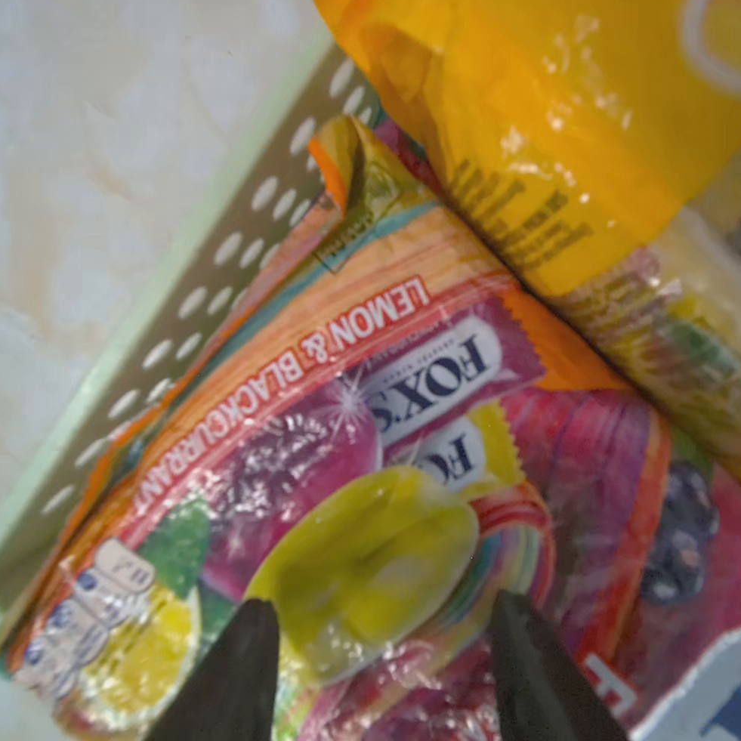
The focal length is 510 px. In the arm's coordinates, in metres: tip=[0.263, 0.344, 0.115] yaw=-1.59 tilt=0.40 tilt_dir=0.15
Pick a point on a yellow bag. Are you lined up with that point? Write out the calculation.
Yellow bag: at (726, 97)
Going straight down, the gripper lands at: (390, 608)
Offset right in the image ≈ 0.046 m
Offset up in the image ≈ 0.082 m
Image right, in the arm's axes = (cos(yaw), sin(yaw)) = (cos(-1.59), sin(-1.59)) = (-0.019, -1.000)
Image up, in the arm's axes = (-sin(yaw), cos(yaw)) = (1.000, -0.019)
Move = offset right × image right + offset up × image up = 0.046 × (-0.019, -1.000) + 0.082 × (1.000, -0.019) = (0.081, -0.048) m
Goal = tip + move = (0.263, 0.344) + (0.081, -0.048) = (0.344, 0.296) m
Distance to move = √(0.081² + (-0.048)²) = 0.094 m
Lined up (within 0.02 m)? 0.094 ≥ 0.02, so no
